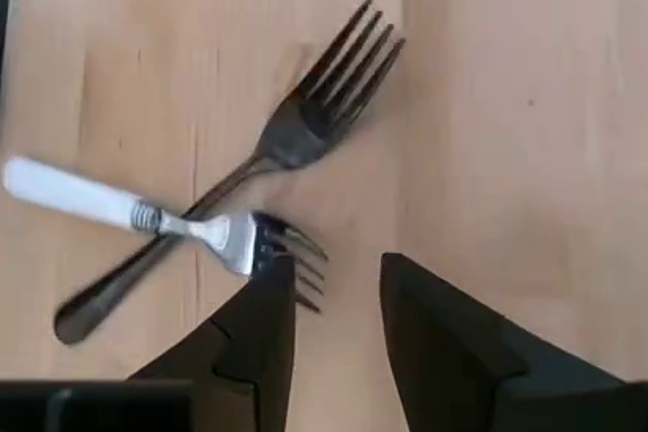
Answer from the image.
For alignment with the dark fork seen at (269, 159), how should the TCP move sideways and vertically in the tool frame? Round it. Left by 2 centimetres; up by 0 centimetres
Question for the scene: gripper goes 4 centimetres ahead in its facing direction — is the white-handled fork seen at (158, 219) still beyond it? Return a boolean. True
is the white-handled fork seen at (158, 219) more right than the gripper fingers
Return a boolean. False
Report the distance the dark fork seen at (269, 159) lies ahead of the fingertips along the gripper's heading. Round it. 7 centimetres
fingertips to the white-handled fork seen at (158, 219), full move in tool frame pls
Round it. Left by 6 centimetres; down by 2 centimetres; forward by 7 centimetres
